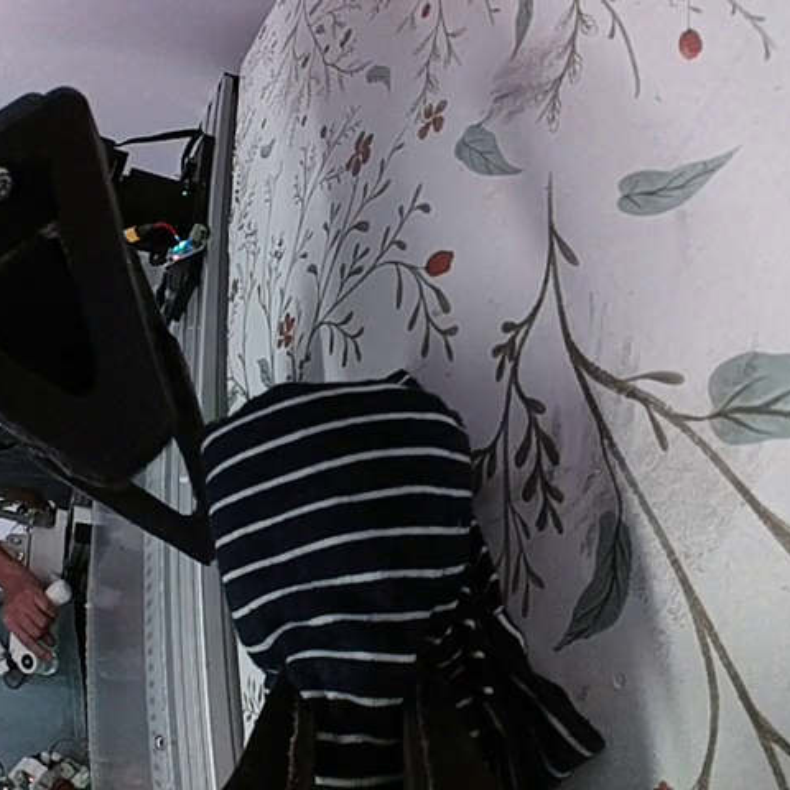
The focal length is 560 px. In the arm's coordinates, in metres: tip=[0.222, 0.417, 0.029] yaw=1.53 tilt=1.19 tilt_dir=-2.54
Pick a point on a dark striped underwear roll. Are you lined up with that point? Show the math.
Dark striped underwear roll: at (356, 566)
Going straight down, the gripper lands at: (361, 679)
Gap right in the picture ≈ 0.017 m
Gap up in the picture ≈ 0.019 m
Picture right, in the arm's axes = (cos(yaw), sin(yaw)) = (cos(1.53), sin(1.53)) = (0.041, 0.999)
Picture up, in the arm's axes = (-sin(yaw), cos(yaw)) = (-0.999, 0.041)
Move = gap right × picture right + gap up × picture up = 0.017 × (0.041, 0.999) + 0.019 × (-0.999, 0.041) = (-0.018, 0.018) m
Target = tip + move = (0.222, 0.417) + (-0.018, 0.018) = (0.204, 0.435) m
Length of the move = √((-0.018)² + 0.018²) = 0.025 m
Lined up (within 0.02 m)? 0.025 ≥ 0.02, so no
